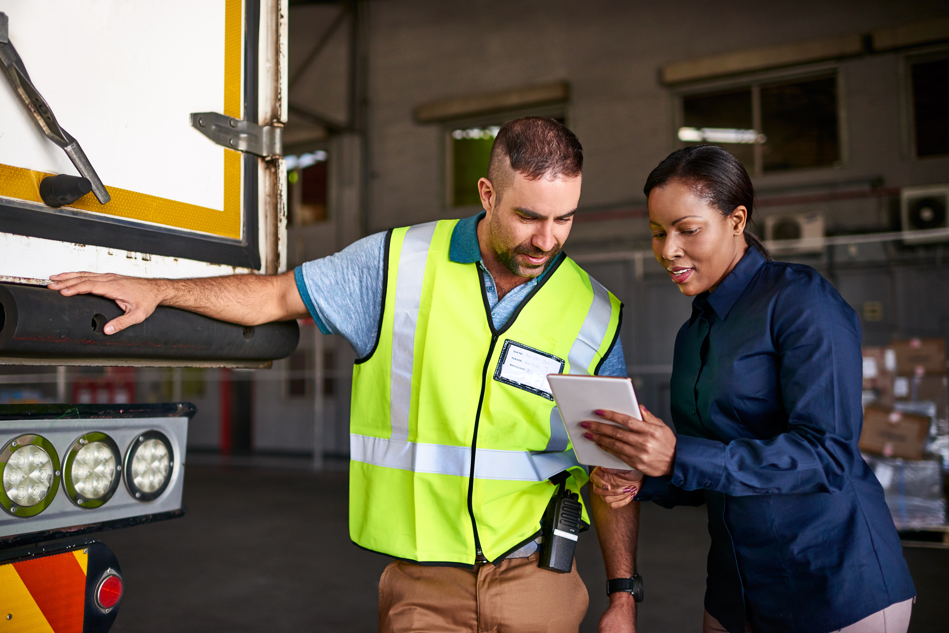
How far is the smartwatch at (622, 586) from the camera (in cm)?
161.0
